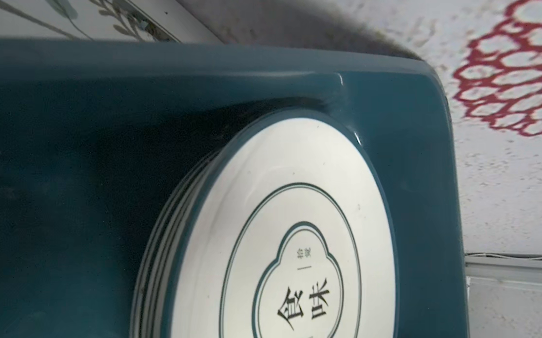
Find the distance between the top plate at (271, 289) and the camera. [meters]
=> 0.147
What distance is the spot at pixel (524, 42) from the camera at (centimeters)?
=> 21.8
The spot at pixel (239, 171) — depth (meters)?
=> 0.129
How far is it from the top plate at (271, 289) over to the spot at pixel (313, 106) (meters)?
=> 0.098
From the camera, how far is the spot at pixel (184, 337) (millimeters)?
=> 103
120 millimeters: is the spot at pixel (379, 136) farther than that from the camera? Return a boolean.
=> True
